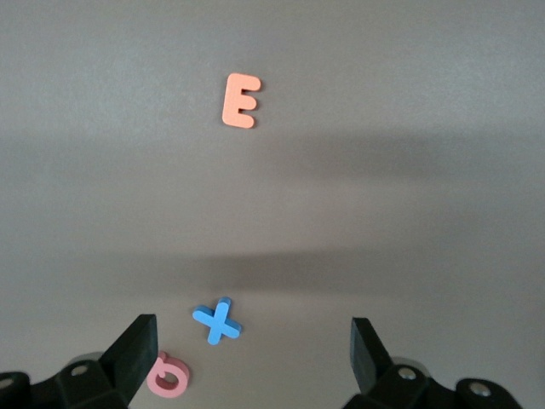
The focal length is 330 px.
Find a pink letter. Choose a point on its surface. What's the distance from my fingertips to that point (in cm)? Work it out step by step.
Where the fingertips would meet: pixel (254, 333), depth ≈ 16.4 cm
Pink letter: pixel (239, 83), depth ≈ 20.4 cm
Forward = object depth - fingertip depth = 20.4 - 16.4 = 4.0 cm
Right of the fingertips ≈ -1.2 cm
Down from the fingertips ≈ -14.0 cm
Total distance = sqrt(forward^2 + right^2 + down^2) = sqrt(4.0^2 + (-1.2)^2 + (-14.0)^2) = 14.6 cm
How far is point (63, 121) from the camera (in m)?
0.22
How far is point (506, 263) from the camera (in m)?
0.24
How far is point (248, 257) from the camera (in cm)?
24.1
